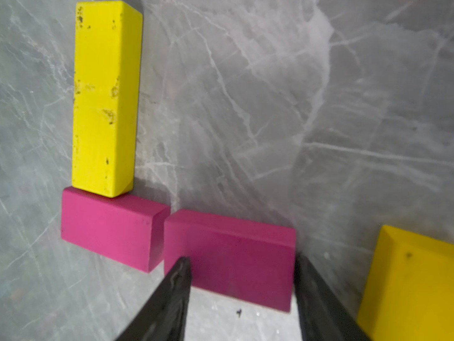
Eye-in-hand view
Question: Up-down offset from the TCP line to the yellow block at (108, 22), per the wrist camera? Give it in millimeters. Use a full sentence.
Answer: To bring the jaws onto the yellow block at (108, 22) vertically in the wrist view, the gripper should travel 93 millimetres up.

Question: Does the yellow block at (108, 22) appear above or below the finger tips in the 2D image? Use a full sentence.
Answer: In the 2D image, the yellow block at (108, 22) is above the finger tips.

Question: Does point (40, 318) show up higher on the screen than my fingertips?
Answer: No.

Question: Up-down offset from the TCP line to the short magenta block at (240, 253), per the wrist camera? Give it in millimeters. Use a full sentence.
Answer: To bring the jaws onto the short magenta block at (240, 253) vertically in the wrist view, the gripper should travel 12 millimetres up.

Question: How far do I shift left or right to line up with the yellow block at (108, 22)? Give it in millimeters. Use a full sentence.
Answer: Relative to the jaws, the side-to-side position of the yellow block at (108, 22) is 60 millimetres to the left.

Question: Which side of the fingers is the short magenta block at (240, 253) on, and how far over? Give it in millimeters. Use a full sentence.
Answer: Taken left-right from the claw, the short magenta block at (240, 253) is located 2 millimetres to the right.

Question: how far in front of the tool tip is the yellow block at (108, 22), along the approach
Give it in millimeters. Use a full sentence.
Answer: Depth-wise, along the approach, the yellow block at (108, 22) lies in front of the fingers by 50 millimetres.

